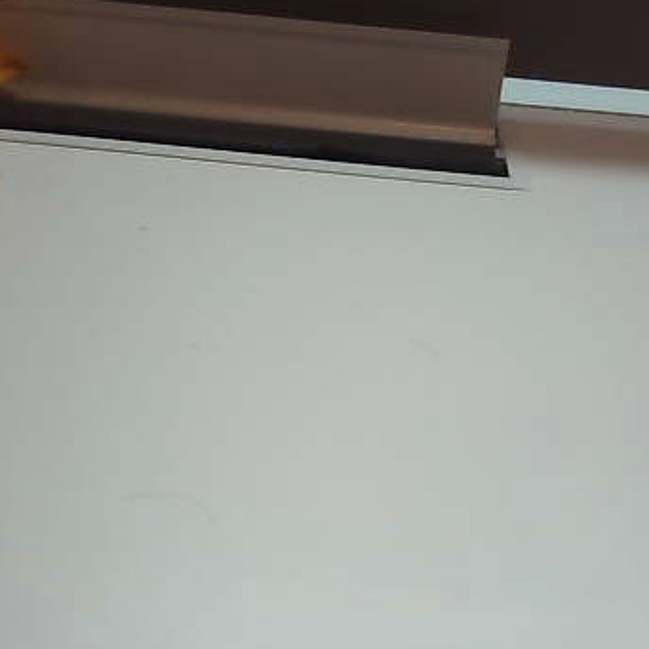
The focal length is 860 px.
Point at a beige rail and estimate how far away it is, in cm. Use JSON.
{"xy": [236, 67], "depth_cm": 57.5}
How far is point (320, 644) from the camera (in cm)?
24.7
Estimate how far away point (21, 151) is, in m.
0.501
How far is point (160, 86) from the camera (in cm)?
58.3
